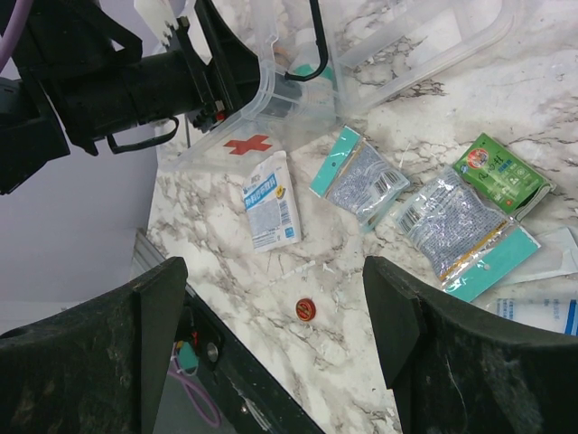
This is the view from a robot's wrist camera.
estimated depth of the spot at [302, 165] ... 428 mm.
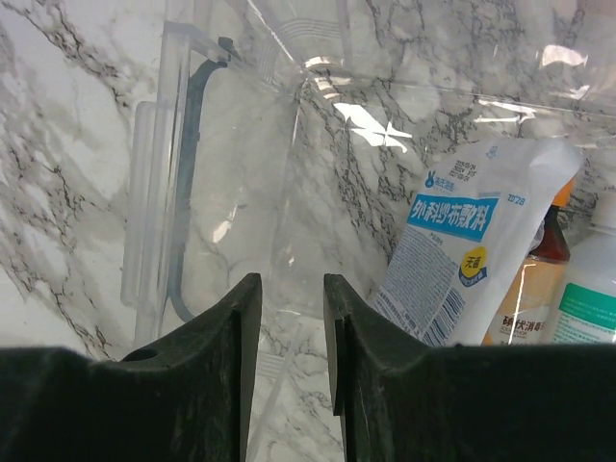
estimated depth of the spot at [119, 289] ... 253 mm.
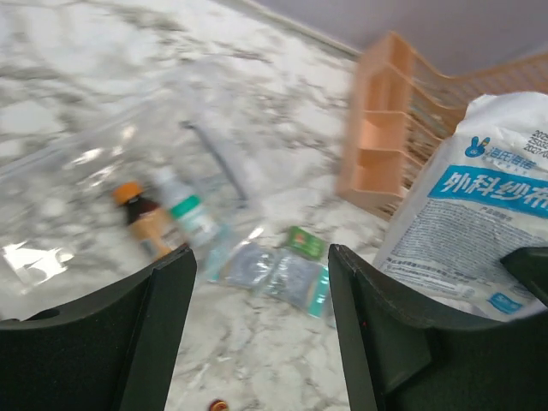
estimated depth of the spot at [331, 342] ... 520 mm.
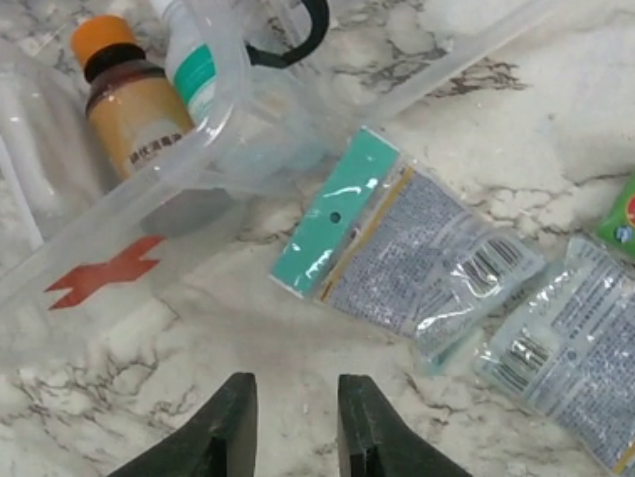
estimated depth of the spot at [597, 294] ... 259 mm.
